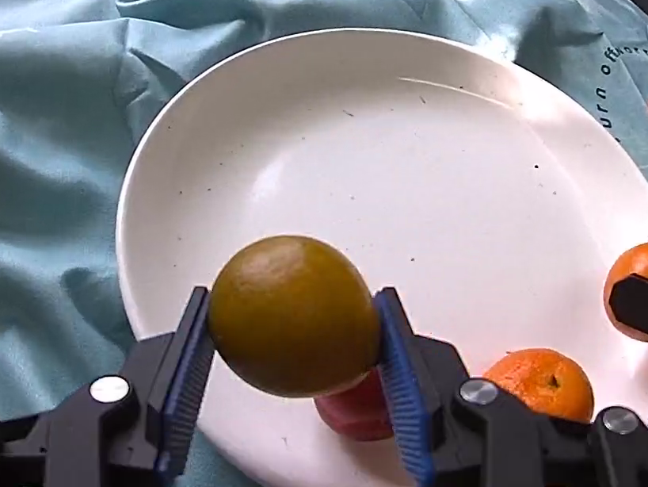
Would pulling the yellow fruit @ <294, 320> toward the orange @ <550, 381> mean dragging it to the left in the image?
no

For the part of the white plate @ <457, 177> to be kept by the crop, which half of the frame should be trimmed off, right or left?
left

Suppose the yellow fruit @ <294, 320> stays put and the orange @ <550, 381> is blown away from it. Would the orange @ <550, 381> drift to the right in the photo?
yes

